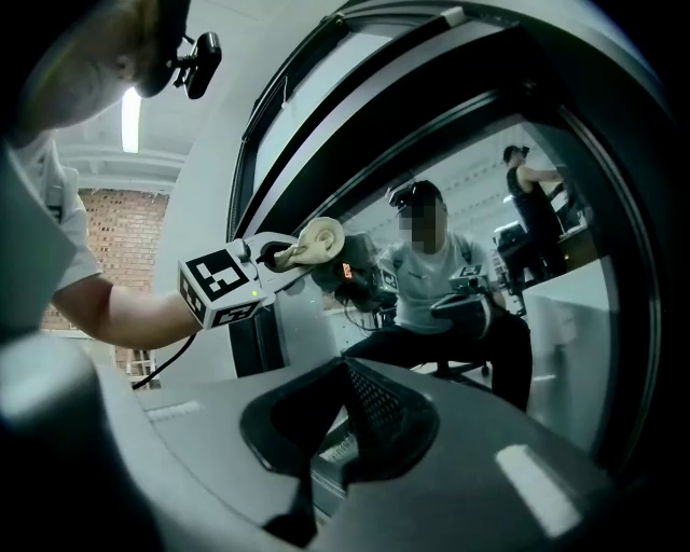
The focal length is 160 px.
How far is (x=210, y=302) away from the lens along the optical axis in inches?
4.39

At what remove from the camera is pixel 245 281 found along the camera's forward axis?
14.5 centimetres

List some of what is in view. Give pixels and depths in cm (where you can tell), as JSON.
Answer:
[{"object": "seated person", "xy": [431, 292]}, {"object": "cloth", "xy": [321, 238], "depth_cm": 22.3}]

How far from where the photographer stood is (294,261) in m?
0.215

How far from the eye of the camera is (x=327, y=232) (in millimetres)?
227

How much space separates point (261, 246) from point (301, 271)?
0.206 feet

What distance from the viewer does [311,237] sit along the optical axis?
0.214 m

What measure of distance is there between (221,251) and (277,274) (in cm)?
7.3

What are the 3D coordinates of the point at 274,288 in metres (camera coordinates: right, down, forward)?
(-0.090, 0.018, 0.188)

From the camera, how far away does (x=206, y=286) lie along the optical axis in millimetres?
115

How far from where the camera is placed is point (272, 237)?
8.41 inches

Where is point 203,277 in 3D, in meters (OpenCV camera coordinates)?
(-0.127, 0.003, 0.116)

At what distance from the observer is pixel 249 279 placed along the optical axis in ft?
0.493
